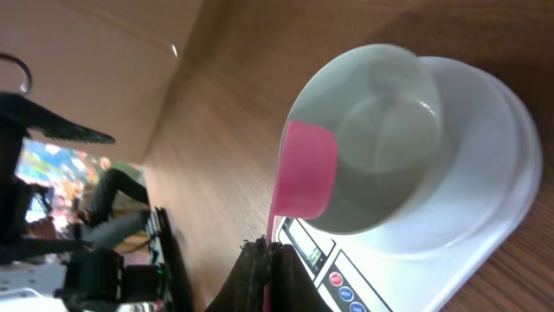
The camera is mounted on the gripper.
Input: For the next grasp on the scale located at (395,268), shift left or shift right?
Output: I'm going with right.
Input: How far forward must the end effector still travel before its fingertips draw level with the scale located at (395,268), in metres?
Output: 0.072 metres more.
